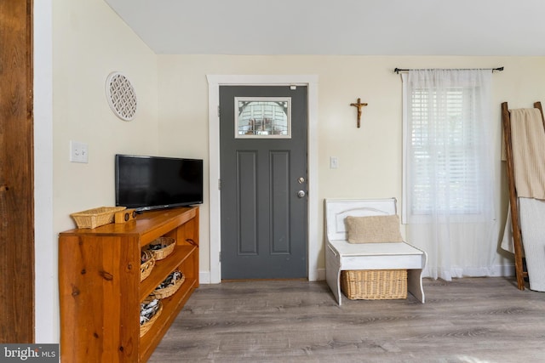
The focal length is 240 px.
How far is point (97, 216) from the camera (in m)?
1.33
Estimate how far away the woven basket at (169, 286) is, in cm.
181.4
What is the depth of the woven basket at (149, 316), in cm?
150.3
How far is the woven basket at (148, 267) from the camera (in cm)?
151.0
